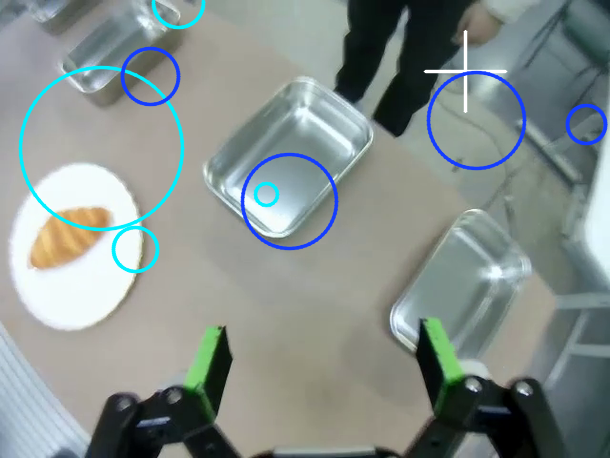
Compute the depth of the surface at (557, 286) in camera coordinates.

54.2 inches

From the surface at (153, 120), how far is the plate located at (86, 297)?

10.0 inches

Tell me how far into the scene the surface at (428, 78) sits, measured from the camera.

36.7 inches

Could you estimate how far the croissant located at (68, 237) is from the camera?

14.0 inches

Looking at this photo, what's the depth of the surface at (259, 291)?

15.7 inches

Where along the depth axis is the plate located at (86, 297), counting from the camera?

14.6 inches

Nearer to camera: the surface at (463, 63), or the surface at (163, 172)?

the surface at (163, 172)

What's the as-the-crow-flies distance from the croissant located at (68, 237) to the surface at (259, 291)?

9.9 inches

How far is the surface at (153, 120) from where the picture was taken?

16.9 inches

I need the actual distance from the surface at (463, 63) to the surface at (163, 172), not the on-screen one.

71.1 inches

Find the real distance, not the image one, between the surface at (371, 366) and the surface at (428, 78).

35.0 inches

